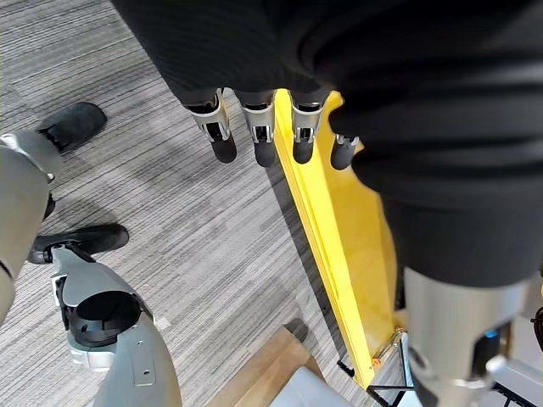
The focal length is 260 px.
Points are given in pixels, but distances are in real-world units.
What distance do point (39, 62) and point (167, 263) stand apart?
0.496 meters

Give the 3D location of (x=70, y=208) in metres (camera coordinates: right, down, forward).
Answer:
(-0.443, -0.024, 0.576)

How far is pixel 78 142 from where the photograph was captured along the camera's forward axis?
543 millimetres

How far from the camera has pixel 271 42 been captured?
0.206 ft

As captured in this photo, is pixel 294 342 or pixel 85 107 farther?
pixel 294 342

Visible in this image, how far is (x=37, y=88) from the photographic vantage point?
0.506 meters

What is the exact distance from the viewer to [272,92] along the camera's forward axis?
4.93 inches

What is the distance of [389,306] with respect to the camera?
120.8 cm

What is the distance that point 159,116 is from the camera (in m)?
0.634

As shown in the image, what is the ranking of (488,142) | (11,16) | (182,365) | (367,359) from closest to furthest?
(488,142)
(11,16)
(182,365)
(367,359)

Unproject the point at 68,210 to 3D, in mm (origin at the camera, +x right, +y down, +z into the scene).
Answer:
(-448, -18, 575)

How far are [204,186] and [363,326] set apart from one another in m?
0.858

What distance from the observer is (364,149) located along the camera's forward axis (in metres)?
0.065

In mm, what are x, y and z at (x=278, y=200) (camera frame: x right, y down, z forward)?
(6, -63, 903)

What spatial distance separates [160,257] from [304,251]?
21.07 inches

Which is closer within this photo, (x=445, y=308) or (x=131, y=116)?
(x=445, y=308)

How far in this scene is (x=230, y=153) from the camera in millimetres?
169

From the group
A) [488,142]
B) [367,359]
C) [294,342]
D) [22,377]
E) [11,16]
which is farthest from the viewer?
[367,359]

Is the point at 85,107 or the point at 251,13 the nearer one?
the point at 251,13

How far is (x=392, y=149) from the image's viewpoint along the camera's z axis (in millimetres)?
56

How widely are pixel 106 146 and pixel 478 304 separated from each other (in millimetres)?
699

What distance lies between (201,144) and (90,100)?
24.5 cm

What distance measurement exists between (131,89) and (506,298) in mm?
717
